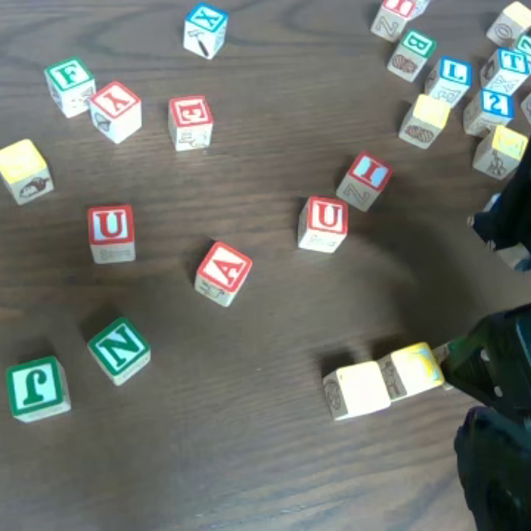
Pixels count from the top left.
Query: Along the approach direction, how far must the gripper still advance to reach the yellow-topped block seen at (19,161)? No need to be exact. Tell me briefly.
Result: 27 cm or so.
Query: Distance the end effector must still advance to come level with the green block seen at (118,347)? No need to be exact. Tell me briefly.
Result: 17 cm more.
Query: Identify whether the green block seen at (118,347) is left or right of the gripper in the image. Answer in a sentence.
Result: Pretty sure it's left.
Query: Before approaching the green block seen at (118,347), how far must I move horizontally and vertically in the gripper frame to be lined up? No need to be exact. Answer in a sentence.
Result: Go 6 cm to the left and 10 cm down.
